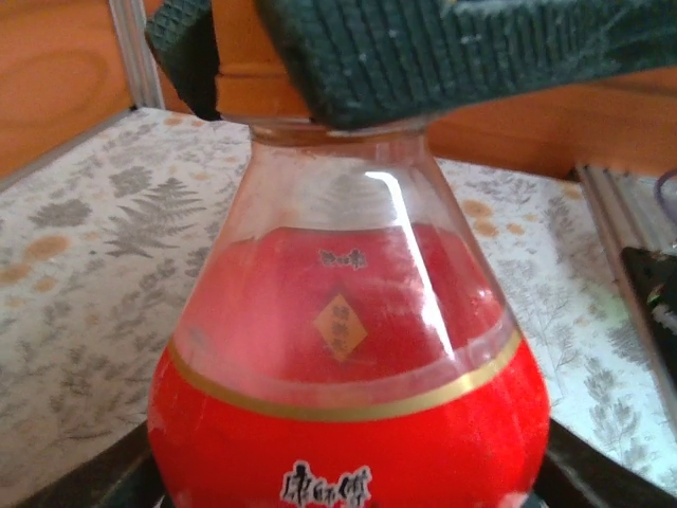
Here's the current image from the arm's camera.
### Estimate how far from the lens the point at <222, 153> is. [mm] Number only.
590

### Camera distance of the point at <166, 216> (mm)? Number only.
471

### Which has the lower depth value, the point at <645, 304> or the point at <111, 17>?
point at <645, 304>

### For the point at <84, 271> and the point at <95, 447>, which is farther from the camera?
point at <84, 271>

### Please verify whether the lens is less than 300 mm from the point at <49, 23>.
No.

### how far apart the point at <95, 447> and the point at <84, 271>
[mm] Number only.
185

### Using depth, how far is the point at <222, 153> from the point at <111, 17> (mm)? Number only.
306

